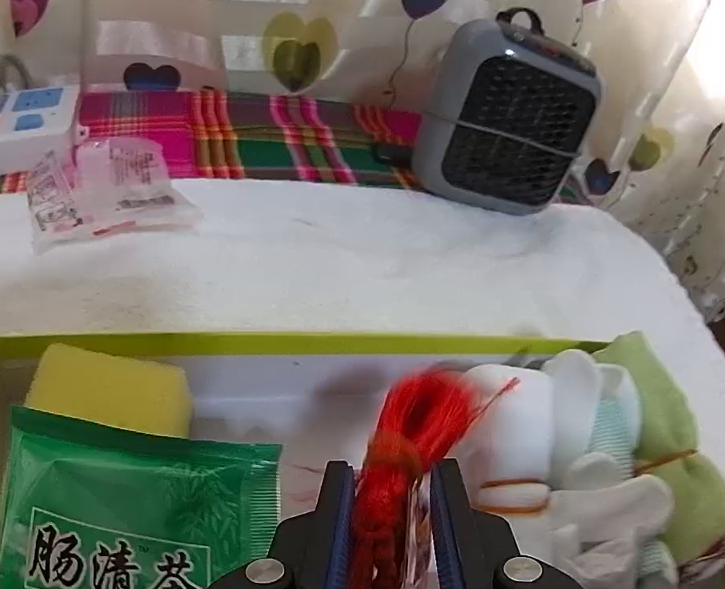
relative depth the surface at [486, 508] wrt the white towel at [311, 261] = -10.6 centimeters
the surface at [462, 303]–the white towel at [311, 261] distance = 8.2 centimeters
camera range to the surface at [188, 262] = 21.6 centimeters
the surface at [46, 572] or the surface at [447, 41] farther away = the surface at [447, 41]
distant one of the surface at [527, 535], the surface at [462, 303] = the surface at [462, 303]
